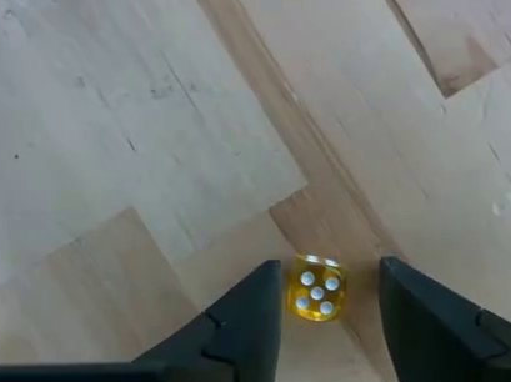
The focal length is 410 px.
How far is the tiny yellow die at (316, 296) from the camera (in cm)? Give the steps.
Real size ≈ 1.6 cm
Opposite edges: (316, 256), (316, 320)
Size in pixels = 320 - 256 = 64 px
Distance = focal length · real size / size in pixels = 410 · 1.6 / 64 = 10.2 cm
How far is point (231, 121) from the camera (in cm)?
10.9
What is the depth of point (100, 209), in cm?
10.9
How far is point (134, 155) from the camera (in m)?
0.108
